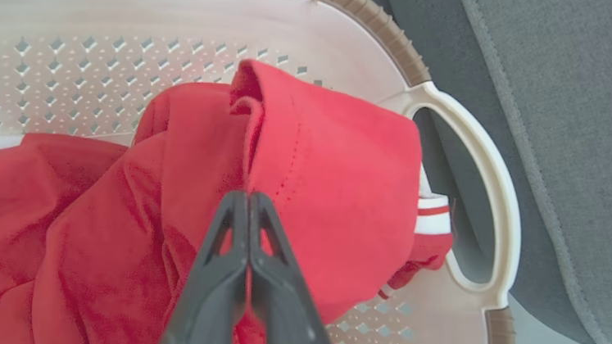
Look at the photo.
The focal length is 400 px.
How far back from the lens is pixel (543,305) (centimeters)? around 34.6 centimeters
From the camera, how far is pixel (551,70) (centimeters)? around 30.1 centimeters
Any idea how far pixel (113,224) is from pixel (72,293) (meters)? around 0.035 meters
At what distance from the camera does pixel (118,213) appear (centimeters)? around 16.5 centimeters
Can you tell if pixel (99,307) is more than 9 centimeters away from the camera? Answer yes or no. yes
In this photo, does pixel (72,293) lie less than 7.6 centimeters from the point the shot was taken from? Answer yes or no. no
